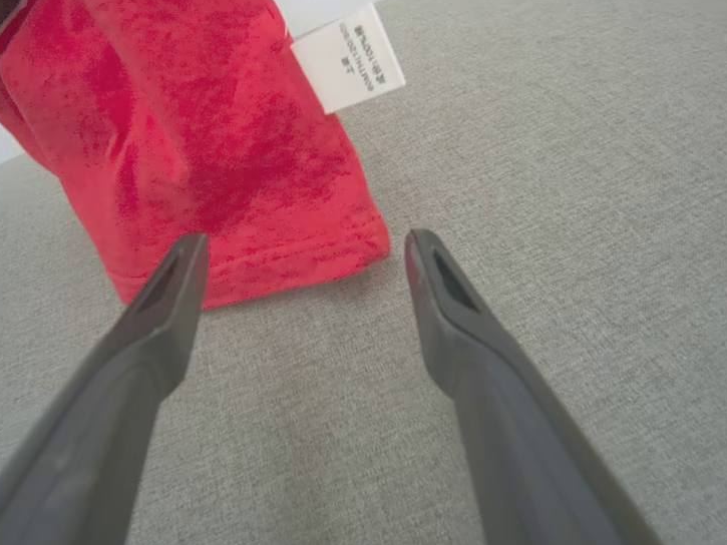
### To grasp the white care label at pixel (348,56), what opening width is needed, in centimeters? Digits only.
2.9

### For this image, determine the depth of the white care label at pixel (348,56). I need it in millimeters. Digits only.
152

